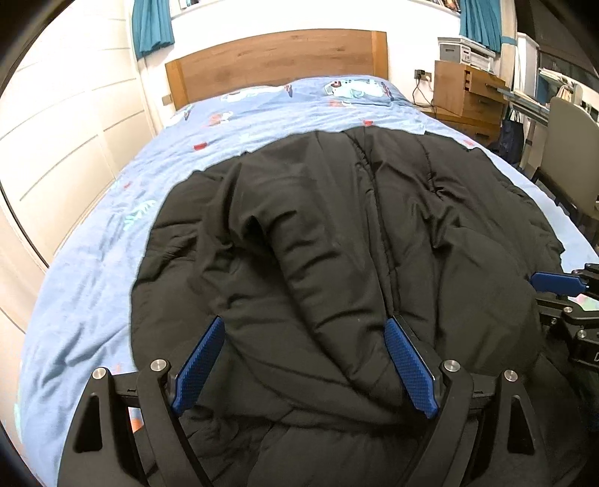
Operator: What's the spatial distance between the point at 404,75 and the point at 134,134?
[1] 367.5 cm
[2] 202.3 cm
[3] 111.4 cm
Robot: 2
Operator: Work out how far the point at 263,120 is from the camera's viewpoint.
[1] 43.1 cm
[2] 72.7 cm
Robot: 2
Operator: Which is nearer to the camera, would you say: the point at 404,75 or the point at 297,200?
[1] the point at 404,75
[2] the point at 297,200
Robot: 2
Operator: In the actual world, the point at 297,200 is how far from the point at 263,120?
[1] 52.9 cm
[2] 78.0 cm
[3] 115.0 cm
[4] 35.9 cm
Robot: 2
Operator: How far from the camera would you say the point at 112,200 is?
[1] 87.0 cm
[2] 46.2 cm
Robot: 2
Operator: Check: the point at 330,63 nearer than 58 cm to camera?
[1] Yes
[2] No
Robot: 2
